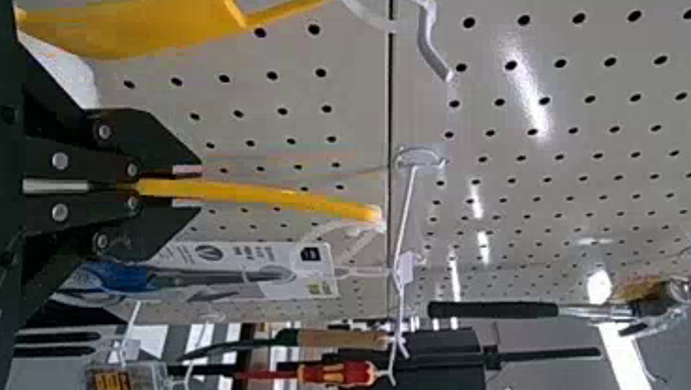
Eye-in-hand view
(1) If you measured straight from the spot at pixel <400, 128> to the spot at pixel <596, 312> with a ruler, what would you get?
[a] 0.351 m [b] 0.630 m [c] 0.109 m [d] 0.195 m
Solution: a
(2) Tell me the distance from the viewpoint to the spot at pixel <603, 74>.
[a] 0.239 m [b] 0.143 m
Solution: a
(3) Compared to the spot at pixel <400, 128>, how much farther from the lens is the spot at pixel <220, 212>?
[a] 0.097 m [b] 0.173 m [c] 0.031 m [d] 0.054 m
Solution: a
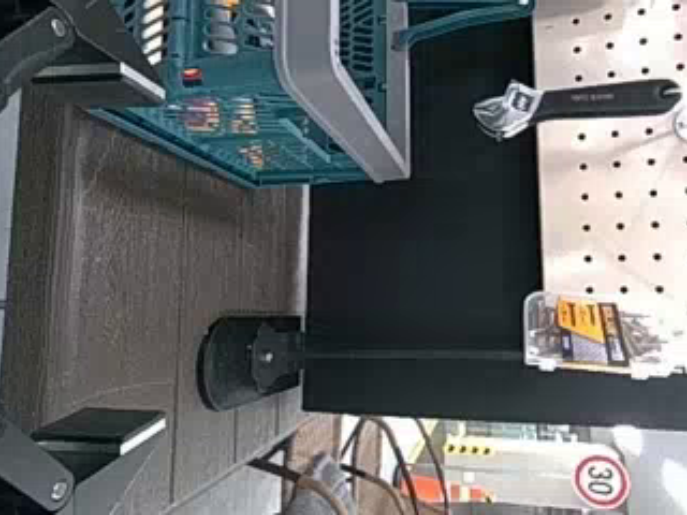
(4) If you measured straight from the spot at pixel <123, 142> to the spot at pixel <505, 194> with a ruler, what would you get?
[a] 0.174 m [b] 0.080 m [c] 0.037 m [d] 0.376 m
Solution: d
(5) Tell me the distance from the viewpoint to the spot at pixel <20, 415>.
[a] 0.509 m [b] 0.263 m
Solution: b
(6) Compared to the spot at pixel <600, 243>, how much farther from the lens is the spot at pixel <290, 198>?
[a] 0.080 m [b] 0.187 m [c] 0.287 m [d] 0.122 m
Solution: d
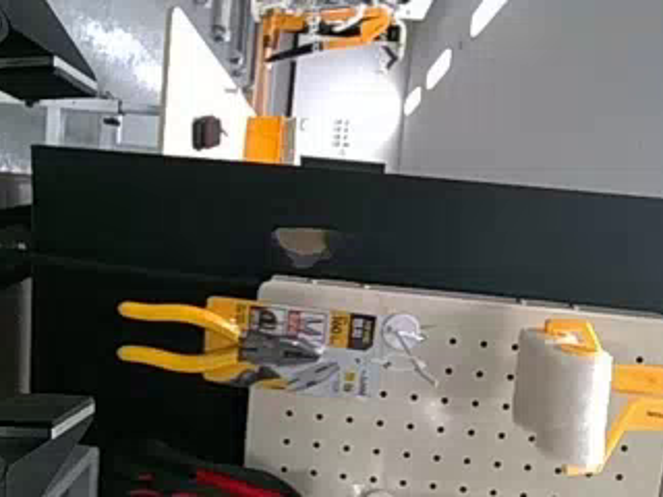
(7) If you measured straight from the spot at pixel <357, 137> to the spot at pixel <237, 328> with a ruler, what would you get?
[a] 7.893 m [b] 2.913 m [c] 4.795 m
Solution: a
(8) Tell me the distance from the viewpoint to the spot at pixel <237, 328>.
[a] 0.343 m [b] 0.158 m
Solution: a
